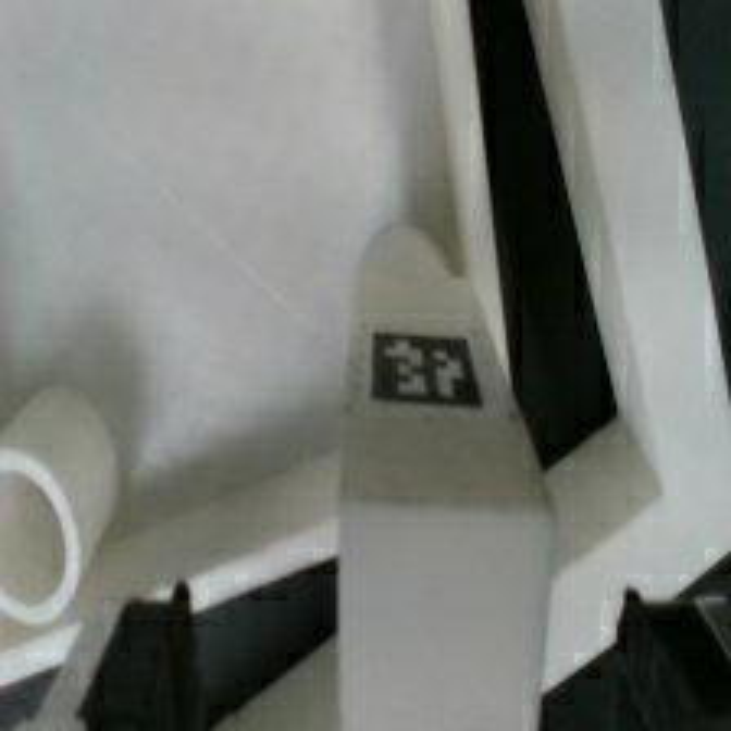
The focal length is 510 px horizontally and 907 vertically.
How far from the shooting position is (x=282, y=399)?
0.548 ft

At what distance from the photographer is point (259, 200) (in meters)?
0.154

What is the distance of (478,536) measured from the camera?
0.072m

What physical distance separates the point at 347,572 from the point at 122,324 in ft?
0.384

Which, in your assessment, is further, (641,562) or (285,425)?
(285,425)

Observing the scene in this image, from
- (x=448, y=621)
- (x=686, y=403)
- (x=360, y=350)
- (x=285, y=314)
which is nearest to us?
(x=448, y=621)

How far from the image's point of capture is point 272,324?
16.2 centimetres

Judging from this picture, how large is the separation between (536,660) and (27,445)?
5.46 inches

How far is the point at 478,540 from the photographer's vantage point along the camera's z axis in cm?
7.3

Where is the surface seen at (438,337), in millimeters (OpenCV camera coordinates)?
(14, -3, 108)

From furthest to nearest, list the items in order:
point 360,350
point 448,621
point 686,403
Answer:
1. point 686,403
2. point 360,350
3. point 448,621

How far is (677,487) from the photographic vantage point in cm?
14.2

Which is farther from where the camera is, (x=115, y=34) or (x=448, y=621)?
(x=115, y=34)

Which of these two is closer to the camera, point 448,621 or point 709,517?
point 448,621

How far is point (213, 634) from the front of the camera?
189 mm

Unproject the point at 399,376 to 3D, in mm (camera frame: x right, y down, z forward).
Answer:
(5, 2, 97)

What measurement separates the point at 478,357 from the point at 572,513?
0.073 meters

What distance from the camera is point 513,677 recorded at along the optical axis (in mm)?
77

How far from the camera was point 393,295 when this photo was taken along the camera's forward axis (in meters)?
0.123

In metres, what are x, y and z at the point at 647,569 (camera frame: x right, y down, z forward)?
(0.079, 0.034, 0.148)

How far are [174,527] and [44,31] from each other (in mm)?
91

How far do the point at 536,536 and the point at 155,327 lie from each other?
5.08 inches

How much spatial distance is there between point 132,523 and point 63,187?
0.064 meters
